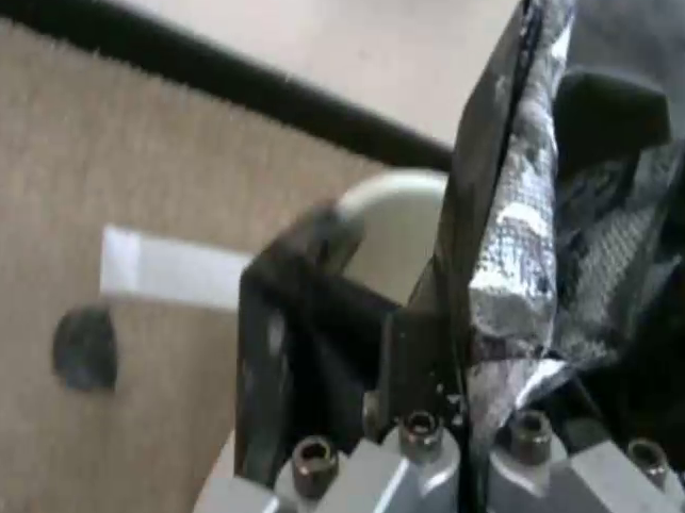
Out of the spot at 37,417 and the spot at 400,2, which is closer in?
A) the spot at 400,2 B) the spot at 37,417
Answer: B)
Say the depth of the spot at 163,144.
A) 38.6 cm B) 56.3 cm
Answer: B)
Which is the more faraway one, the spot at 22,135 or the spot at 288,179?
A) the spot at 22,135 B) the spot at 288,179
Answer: B)
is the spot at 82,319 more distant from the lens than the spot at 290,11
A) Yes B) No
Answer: B)
